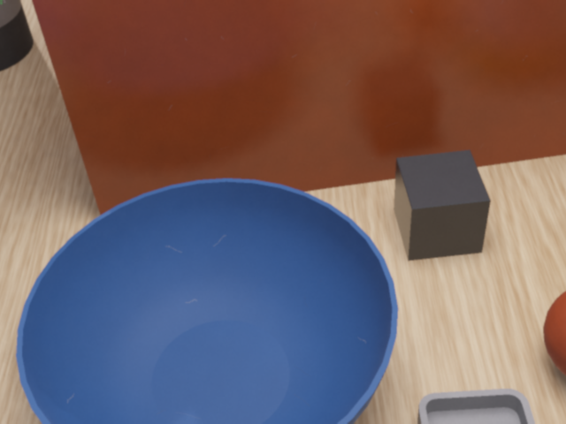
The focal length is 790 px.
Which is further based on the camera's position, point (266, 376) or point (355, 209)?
point (355, 209)

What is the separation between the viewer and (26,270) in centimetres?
52.8

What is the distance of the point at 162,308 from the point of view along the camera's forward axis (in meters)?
0.484

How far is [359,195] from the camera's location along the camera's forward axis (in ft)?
1.837

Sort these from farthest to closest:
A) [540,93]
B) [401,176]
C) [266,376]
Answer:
1. [540,93]
2. [401,176]
3. [266,376]

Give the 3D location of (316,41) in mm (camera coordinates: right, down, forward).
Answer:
(20, -104, 480)

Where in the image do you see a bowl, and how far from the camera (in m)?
[210, 313], 0.486 m

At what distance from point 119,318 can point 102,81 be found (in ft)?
0.476

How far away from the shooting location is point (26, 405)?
1.484 ft

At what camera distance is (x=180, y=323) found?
1.579ft

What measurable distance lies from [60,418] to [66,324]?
0.065 metres

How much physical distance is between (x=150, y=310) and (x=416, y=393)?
0.166 metres

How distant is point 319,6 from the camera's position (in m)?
0.464

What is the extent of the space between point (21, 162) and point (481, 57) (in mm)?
354

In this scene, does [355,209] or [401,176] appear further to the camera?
[355,209]

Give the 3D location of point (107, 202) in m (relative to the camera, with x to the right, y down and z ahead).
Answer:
(-0.123, -0.007, 0.547)

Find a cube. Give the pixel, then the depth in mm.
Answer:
(440, 205), 480 mm

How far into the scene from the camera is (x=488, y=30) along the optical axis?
1.616ft

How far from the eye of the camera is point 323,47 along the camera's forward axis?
0.484m
